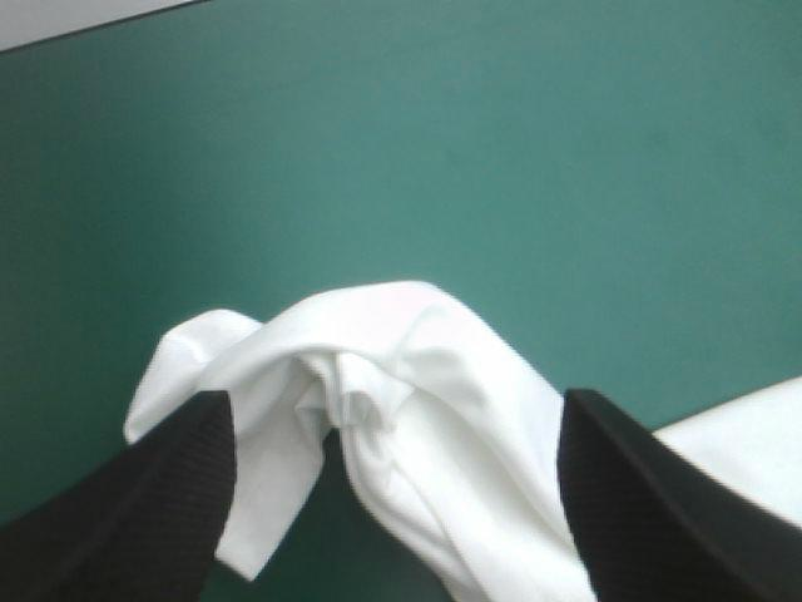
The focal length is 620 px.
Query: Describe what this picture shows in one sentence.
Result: A white cloth that looks loosely knotted lies on a dark green surface, with two dark, blurry gripper fingers at the bottom of the view.
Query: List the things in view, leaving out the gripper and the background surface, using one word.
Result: Cloth
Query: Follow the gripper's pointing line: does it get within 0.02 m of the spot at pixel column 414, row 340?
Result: No.
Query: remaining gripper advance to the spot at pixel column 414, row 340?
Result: Approx. 0.097 m.
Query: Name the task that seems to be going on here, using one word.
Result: Knotting
